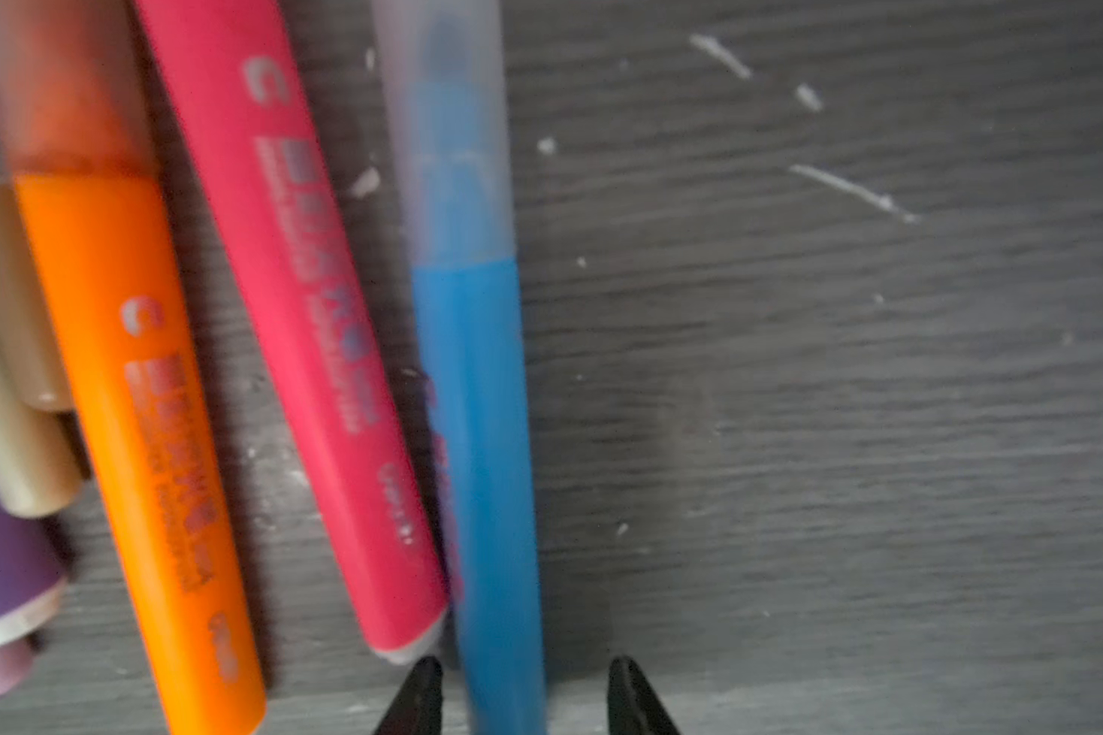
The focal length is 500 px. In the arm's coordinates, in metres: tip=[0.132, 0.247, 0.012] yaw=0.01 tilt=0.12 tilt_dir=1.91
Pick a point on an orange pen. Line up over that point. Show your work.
Orange pen: pixel (43, 1)
Spot straight below the gripper: (542, 679)
Gap right in the image: about -0.059 m
Gap up in the image: about 0.100 m
Image right, in the arm's axes = (cos(yaw), sin(yaw)) = (cos(0.01), sin(0.01)) = (1.000, 0.010)
Image up, in the arm's axes = (-sin(yaw), cos(yaw)) = (-0.010, 1.000)
Move = gap right * image right + gap up * image up = -0.059 * (1.000, 0.010) + 0.100 * (-0.010, 1.000) = (-0.060, 0.099) m
New position = tip + move = (0.132, 0.247) + (-0.060, 0.099) = (0.072, 0.346) m
Length of the move = sqrt((-0.060)^2 + 0.099^2) = 0.116 m
Already lined up (within 0.02 m)? 0.116 >= 0.02, so no
